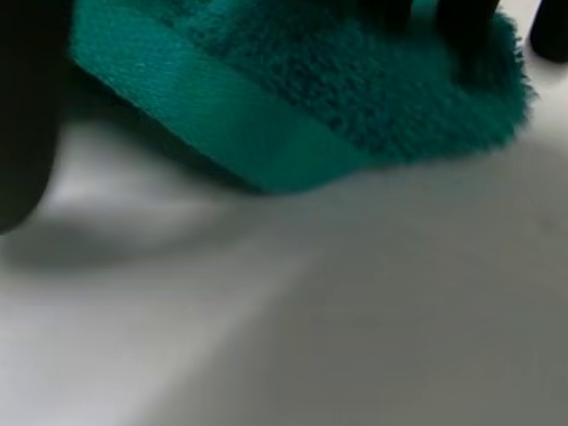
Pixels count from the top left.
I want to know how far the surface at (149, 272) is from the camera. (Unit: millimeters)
120

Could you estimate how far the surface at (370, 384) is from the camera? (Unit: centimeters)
10.0

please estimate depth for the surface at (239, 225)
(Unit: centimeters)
13.2

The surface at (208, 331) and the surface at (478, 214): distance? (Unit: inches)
2.6

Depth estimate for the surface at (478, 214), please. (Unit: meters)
0.138

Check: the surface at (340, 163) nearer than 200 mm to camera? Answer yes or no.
Yes

